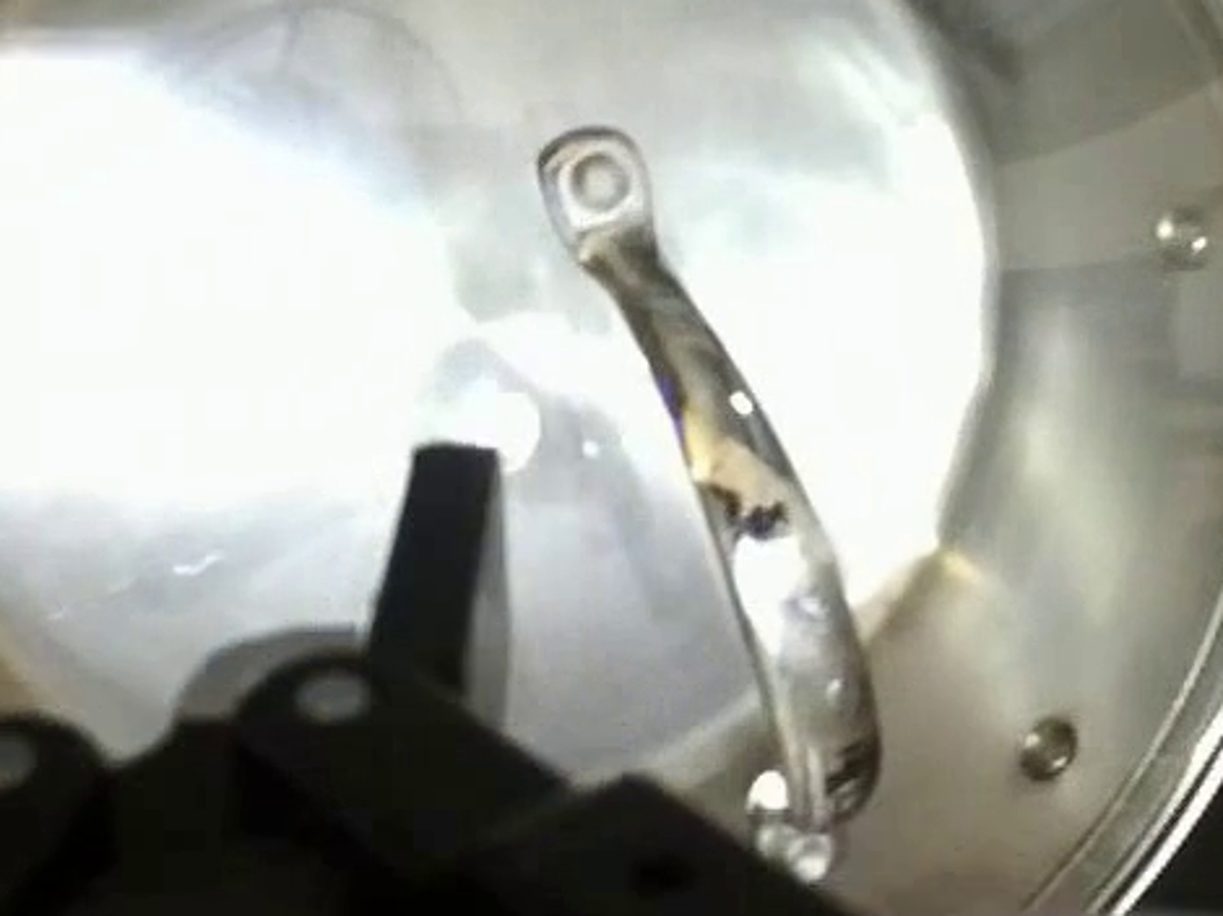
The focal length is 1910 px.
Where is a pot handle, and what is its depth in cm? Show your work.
Position in the image: (797, 620)
Opposite edges: (607, 128), (839, 827)
Apparent size = √((839 - 607)² + (827 - 128)²) = 736 px
True size ≈ 9.9 cm
Distance = focal length × true size / apparent size = 1910 × 9.9 / 736 = 25.7 cm
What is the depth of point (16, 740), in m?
0.11
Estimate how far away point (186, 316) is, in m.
0.38
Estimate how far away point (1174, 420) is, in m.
0.37
